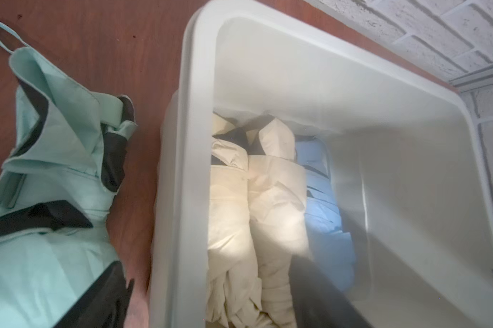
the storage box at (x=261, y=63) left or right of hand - right
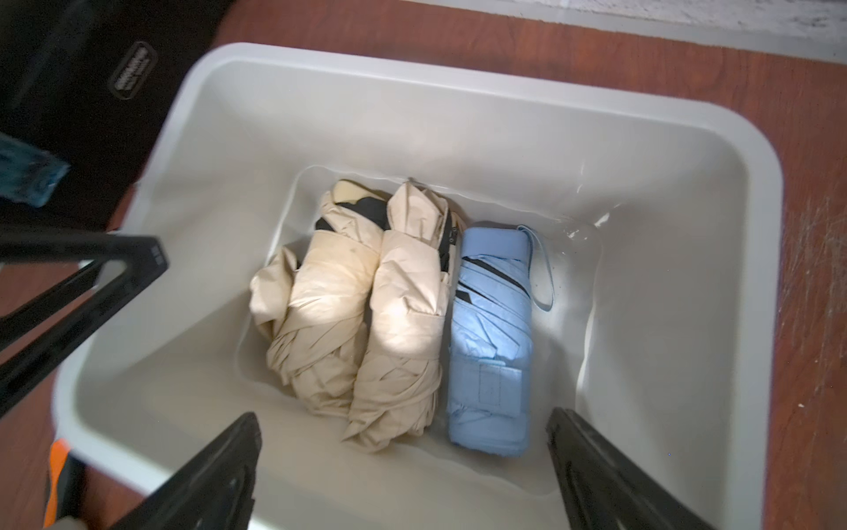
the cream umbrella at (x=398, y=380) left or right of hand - left
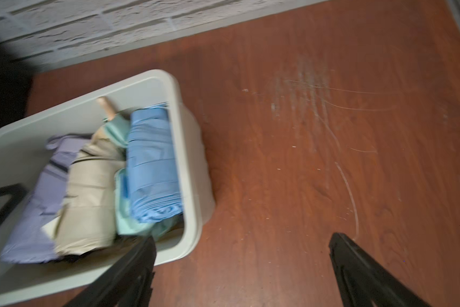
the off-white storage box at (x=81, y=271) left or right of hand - left
